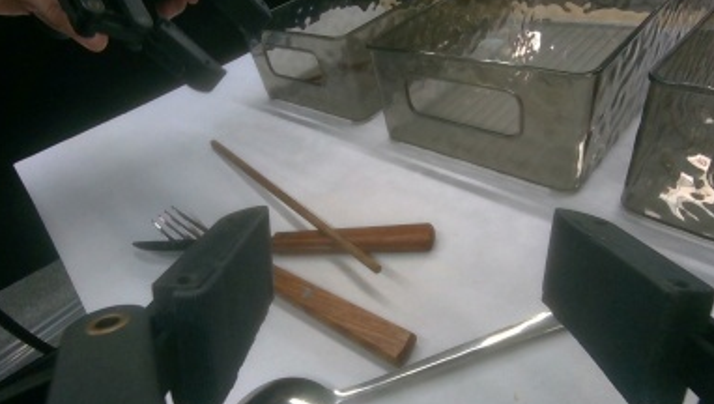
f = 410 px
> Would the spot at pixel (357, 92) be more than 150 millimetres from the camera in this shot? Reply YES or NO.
YES
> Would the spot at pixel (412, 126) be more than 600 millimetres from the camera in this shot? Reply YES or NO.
NO
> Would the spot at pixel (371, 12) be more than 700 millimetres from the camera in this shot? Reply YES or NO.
NO
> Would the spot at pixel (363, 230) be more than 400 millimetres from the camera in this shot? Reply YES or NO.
NO
